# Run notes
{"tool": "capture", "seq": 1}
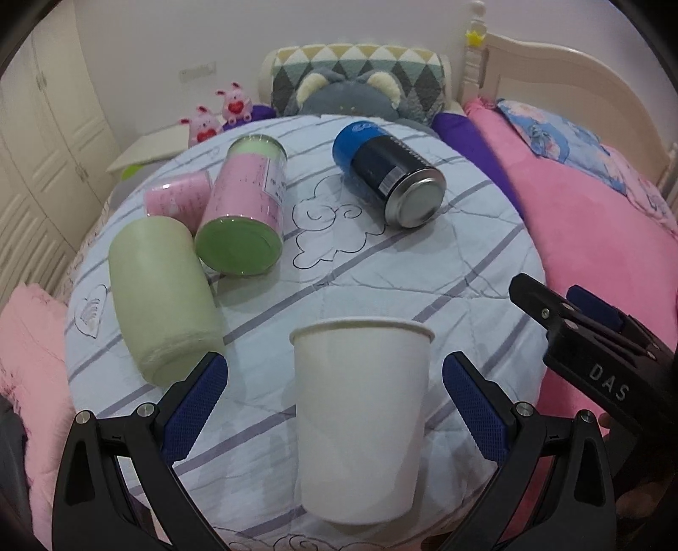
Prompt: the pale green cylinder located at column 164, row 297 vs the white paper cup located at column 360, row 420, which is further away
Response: The pale green cylinder is more distant.

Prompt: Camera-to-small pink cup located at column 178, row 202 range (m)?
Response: The camera is 0.200 m from the small pink cup located at column 178, row 202.

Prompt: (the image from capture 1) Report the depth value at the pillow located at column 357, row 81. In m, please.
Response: Close to 0.696 m.

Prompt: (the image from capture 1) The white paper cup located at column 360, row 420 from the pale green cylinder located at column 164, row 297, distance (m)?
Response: Around 0.122 m, point to point.

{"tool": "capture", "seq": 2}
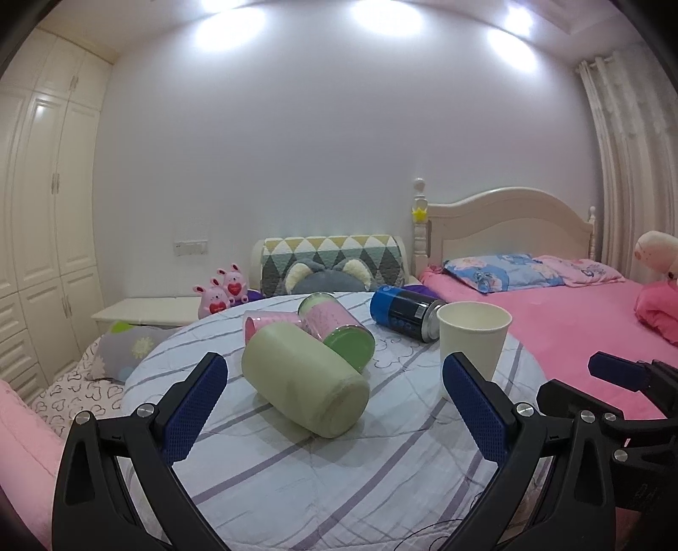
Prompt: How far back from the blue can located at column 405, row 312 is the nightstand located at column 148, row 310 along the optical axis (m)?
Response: Roughly 0.856 m.

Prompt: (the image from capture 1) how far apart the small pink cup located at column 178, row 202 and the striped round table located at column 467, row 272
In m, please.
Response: About 0.257 m apart.

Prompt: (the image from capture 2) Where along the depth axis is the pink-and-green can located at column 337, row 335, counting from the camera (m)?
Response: Roughly 0.269 m from the viewpoint.

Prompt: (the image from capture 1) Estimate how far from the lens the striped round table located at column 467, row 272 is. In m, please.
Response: 0.193 m or so.

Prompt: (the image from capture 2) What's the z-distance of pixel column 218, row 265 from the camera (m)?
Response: The camera is 1.380 m from pixel column 218, row 265.

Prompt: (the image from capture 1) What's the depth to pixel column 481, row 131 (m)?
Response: About 0.693 m.

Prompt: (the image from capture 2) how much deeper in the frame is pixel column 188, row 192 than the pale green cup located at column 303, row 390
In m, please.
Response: by 1.082 m

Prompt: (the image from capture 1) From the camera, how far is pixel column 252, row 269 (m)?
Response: About 0.198 m from the camera.

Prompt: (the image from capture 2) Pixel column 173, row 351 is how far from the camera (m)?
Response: Maybe 0.320 m.

